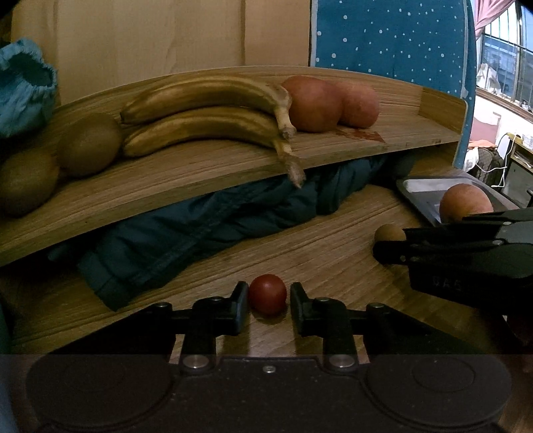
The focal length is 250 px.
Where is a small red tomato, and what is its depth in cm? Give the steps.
Pixel: (267, 293)
Endpoints: (267, 274), (267, 314)
Size in pixels = 314 - 274 = 40 px
Real size ≈ 2.6 cm
Distance from the camera = focal length · real size / size in pixels = 250 · 2.6 / 40 = 16.2 cm
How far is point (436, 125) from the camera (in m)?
0.368
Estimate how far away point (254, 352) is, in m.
0.137
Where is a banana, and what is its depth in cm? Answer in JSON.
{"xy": [212, 91], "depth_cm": 19.1}
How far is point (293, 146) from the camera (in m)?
0.214
